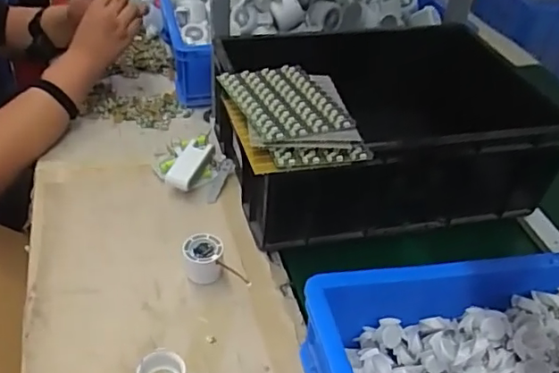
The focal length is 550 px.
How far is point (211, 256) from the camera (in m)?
0.727
